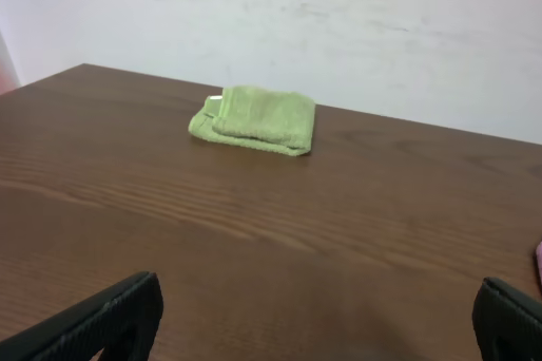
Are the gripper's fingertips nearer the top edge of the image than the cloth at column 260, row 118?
no
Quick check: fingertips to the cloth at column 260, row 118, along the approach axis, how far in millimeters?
roughly 394 mm
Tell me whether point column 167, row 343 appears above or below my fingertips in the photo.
below
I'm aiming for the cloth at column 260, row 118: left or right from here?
left
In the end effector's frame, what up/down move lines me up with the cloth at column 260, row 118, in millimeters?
down: 74 mm
